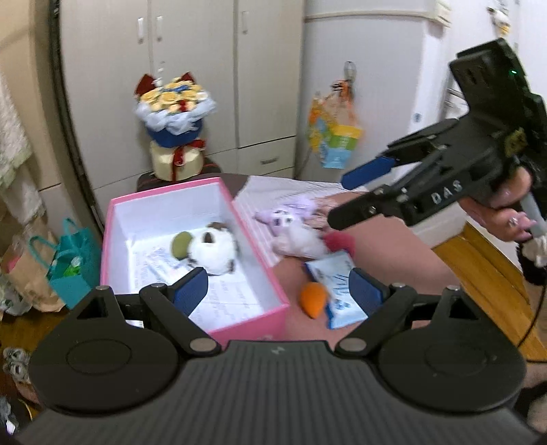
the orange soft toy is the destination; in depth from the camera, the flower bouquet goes closer
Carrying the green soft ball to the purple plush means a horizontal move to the right in the frame.
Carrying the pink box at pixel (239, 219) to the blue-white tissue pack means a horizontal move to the right in the frame.
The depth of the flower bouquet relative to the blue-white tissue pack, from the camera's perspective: farther.
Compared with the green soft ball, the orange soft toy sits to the right in the photo.
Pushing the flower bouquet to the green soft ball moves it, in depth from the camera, closer
